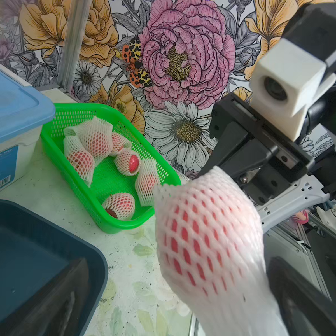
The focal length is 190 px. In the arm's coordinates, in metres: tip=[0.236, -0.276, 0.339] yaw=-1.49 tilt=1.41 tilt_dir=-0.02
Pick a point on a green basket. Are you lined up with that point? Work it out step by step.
Green basket: at (126, 227)
Where the gripper would land, going straight down: (168, 278)
Error right in the image ≈ 0.027 m (as if seen from straight overhead; perspective puts the point's pixel left of the landing spot)
Error up in the image ≈ 0.175 m
Image right, in the arm's axes = (cos(yaw), sin(yaw)) = (cos(-1.49), sin(-1.49)) = (0.081, -0.997)
Image up, in the arm's axes = (-sin(yaw), cos(yaw)) = (0.997, 0.081)
Move = error right · image right + error up · image up = 0.027 · (0.081, -0.997) + 0.175 · (0.997, 0.081) = (0.177, -0.013) m
Goal = tip + move = (0.236, -0.276) + (0.177, -0.013) = (0.413, -0.289) m
Distance to move = √(0.177² + (-0.013)²) = 0.177 m
Lined up (within 0.02 m)? 0.177 ≥ 0.02, so no
